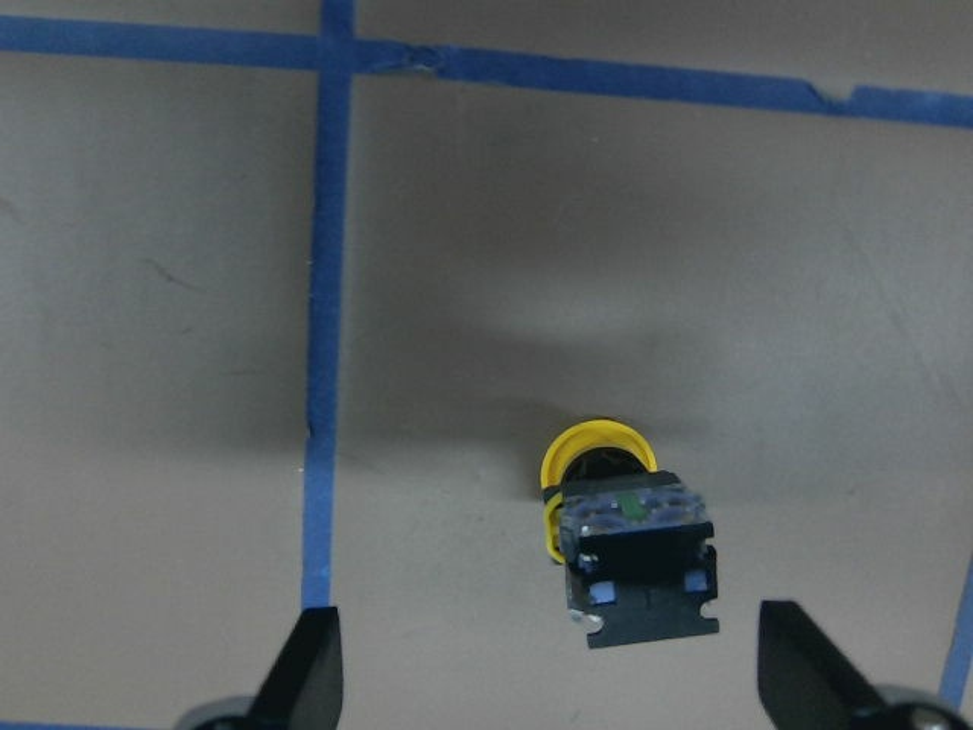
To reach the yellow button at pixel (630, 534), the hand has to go right.
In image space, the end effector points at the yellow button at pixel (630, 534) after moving up.
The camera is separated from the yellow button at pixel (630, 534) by 0.169 m.
